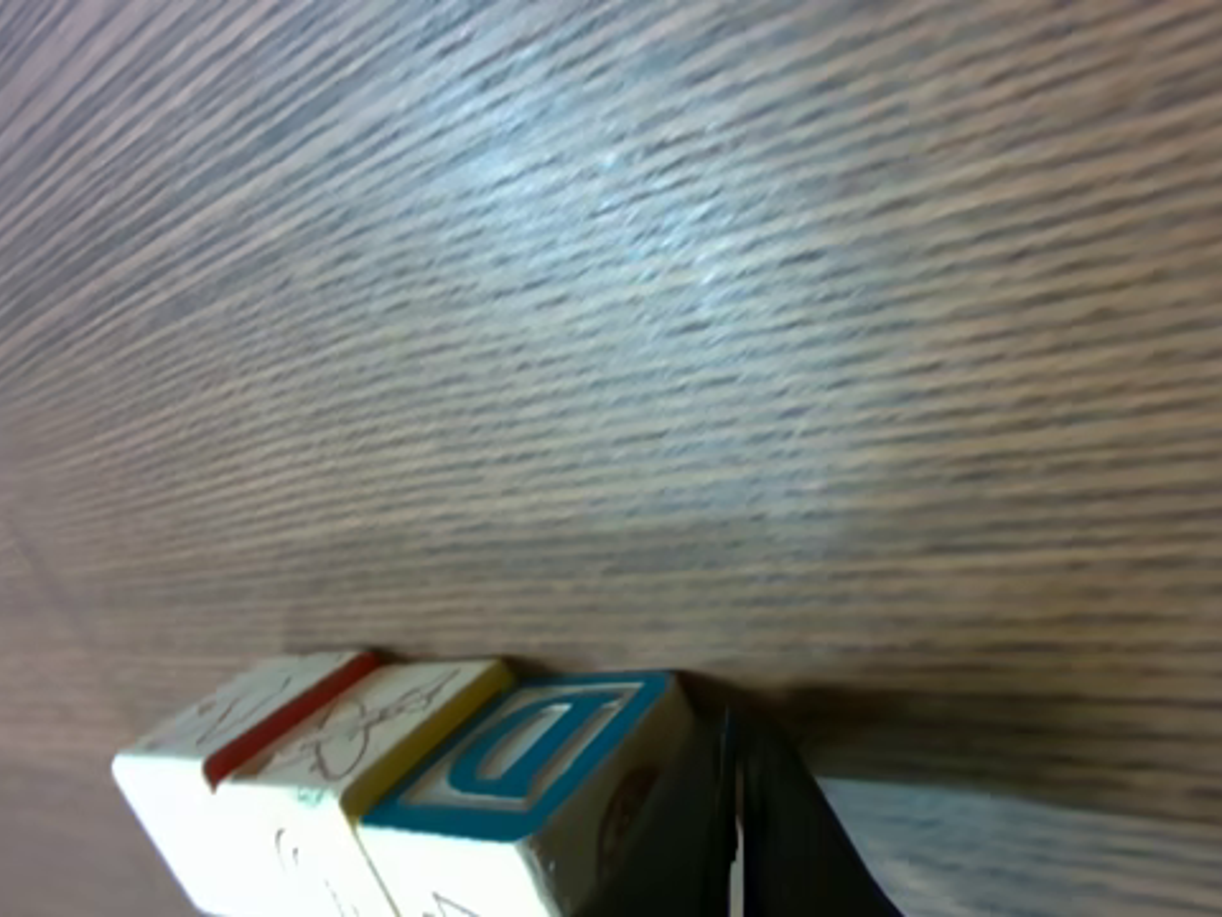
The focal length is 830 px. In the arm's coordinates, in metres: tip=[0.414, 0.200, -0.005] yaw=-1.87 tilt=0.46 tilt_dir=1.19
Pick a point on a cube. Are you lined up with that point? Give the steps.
Cube: at (495, 831)
Spot straight below the gripper: (762, 722)
Offset right in the picture ≈ -0.019 m
Offset up in the picture ≈ -0.002 m
Picture right, in the arm's axes = (cos(yaw), sin(yaw)) = (cos(-1.87), sin(-1.87)) = (-0.295, -0.956)
Picture up, in the arm's axes = (-sin(yaw), cos(yaw)) = (0.956, -0.295)
Move = offset right · picture right + offset up · picture up = -0.019 · (-0.295, -0.956) + (-0.002) · (0.956, -0.295) = (0.004, 0.019) m
Target = tip + move = (0.414, 0.200) + (0.004, 0.019) = (0.418, 0.219) m
Distance to move = √(0.004² + 0.019²) = 0.019 m
Lined up (within 0.02 m)? 0.019 < 0.02, so yes
